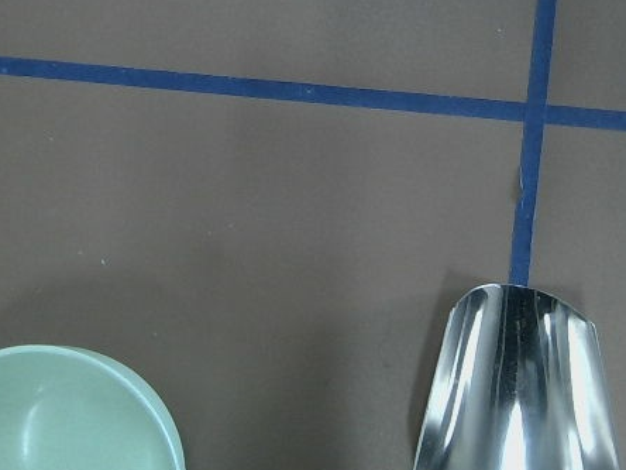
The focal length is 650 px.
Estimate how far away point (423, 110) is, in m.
0.342
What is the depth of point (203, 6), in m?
0.353
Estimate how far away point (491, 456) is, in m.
0.318
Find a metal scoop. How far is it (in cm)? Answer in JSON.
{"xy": [516, 425], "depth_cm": 31.8}
